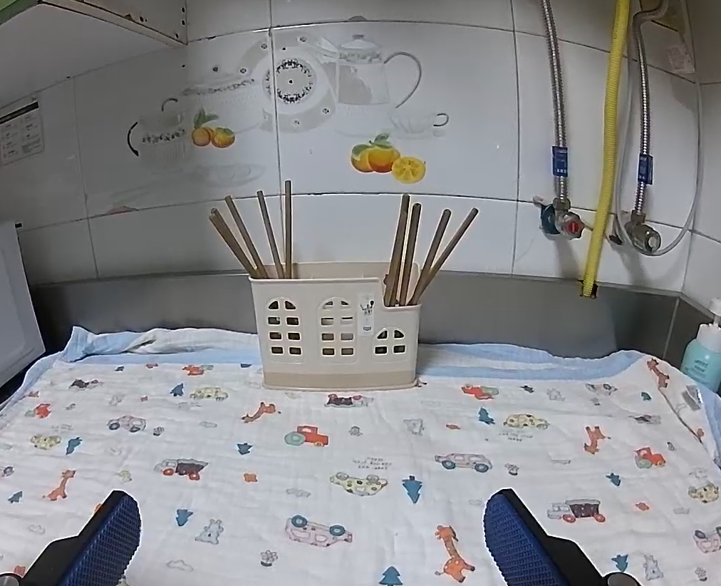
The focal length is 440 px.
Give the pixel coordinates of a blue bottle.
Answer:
(705, 355)

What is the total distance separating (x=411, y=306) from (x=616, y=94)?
15.91 inches

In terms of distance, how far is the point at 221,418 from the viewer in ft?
1.509

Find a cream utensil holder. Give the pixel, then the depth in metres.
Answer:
[335,326], 0.498 metres

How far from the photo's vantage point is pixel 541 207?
0.587 meters

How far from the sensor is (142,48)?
1.635ft

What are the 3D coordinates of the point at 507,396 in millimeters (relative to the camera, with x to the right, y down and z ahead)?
(183, 120, 509)

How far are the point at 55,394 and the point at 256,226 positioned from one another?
380 millimetres

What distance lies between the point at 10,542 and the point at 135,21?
56.4cm

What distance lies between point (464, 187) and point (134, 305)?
526 millimetres

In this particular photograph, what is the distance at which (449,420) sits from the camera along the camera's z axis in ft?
1.509

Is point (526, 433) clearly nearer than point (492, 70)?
Yes

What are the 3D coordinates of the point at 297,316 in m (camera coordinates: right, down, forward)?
(-0.071, 0.027, 0.494)

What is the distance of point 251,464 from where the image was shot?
1.275 ft

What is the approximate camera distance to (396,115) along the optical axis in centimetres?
56.2

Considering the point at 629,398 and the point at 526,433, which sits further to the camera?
the point at 629,398

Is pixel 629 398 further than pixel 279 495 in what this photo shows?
Yes

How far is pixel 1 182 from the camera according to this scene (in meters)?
0.591

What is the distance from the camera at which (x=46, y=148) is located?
22.65 inches

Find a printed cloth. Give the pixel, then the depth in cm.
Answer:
(345, 494), 35.3 cm
